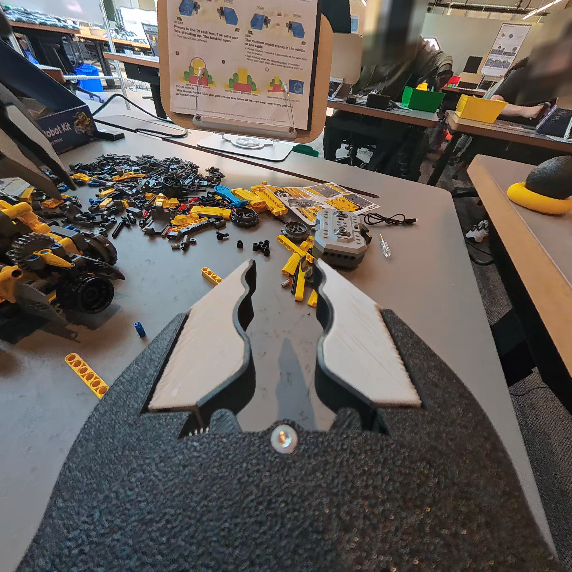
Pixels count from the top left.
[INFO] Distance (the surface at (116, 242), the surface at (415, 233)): 43.4 centimetres.
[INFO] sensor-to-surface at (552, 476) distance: 74.8 centimetres.
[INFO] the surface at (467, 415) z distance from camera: 6.0 centimetres.
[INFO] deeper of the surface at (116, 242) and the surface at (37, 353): The surface at (116, 242).
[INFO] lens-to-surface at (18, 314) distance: 18.2 centimetres.
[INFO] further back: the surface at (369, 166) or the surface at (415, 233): The surface at (369, 166).
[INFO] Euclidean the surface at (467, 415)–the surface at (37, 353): 26.5 centimetres.
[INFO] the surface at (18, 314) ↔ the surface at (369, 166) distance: 244.9 centimetres.
